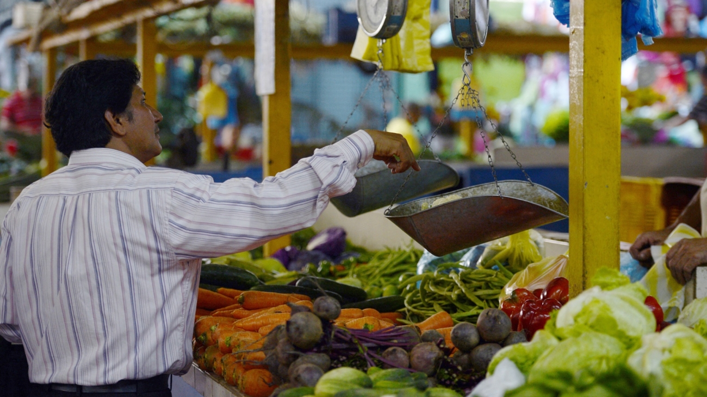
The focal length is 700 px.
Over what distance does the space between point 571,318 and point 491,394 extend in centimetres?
29

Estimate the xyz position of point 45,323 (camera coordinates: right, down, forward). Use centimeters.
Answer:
(-91, 37, 210)

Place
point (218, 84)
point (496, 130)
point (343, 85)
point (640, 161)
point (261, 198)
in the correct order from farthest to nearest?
point (343, 85)
point (218, 84)
point (640, 161)
point (496, 130)
point (261, 198)

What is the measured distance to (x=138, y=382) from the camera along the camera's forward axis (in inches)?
82.4

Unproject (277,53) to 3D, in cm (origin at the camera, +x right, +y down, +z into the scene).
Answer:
(-51, -97, 471)

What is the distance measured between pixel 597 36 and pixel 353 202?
1281mm

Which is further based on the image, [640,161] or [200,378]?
[640,161]

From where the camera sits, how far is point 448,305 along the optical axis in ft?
10.3

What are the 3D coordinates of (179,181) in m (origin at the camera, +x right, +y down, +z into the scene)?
(-0.48, -0.05, 1.96)

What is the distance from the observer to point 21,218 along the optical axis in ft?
6.88

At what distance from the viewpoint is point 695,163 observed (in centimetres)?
898

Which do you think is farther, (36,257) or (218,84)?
(218,84)

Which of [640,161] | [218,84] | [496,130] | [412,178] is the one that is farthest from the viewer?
[218,84]

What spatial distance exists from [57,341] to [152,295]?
1.08 feet

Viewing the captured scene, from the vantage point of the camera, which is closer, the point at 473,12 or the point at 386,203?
the point at 473,12

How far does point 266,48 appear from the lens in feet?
15.3

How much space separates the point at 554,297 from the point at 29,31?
853cm

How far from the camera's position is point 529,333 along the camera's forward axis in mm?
2344

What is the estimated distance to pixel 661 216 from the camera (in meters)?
6.32

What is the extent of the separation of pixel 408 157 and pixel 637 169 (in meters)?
7.69

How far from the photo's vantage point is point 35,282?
209cm

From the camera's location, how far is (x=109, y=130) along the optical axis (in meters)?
2.10

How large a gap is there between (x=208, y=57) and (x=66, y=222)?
8475 millimetres
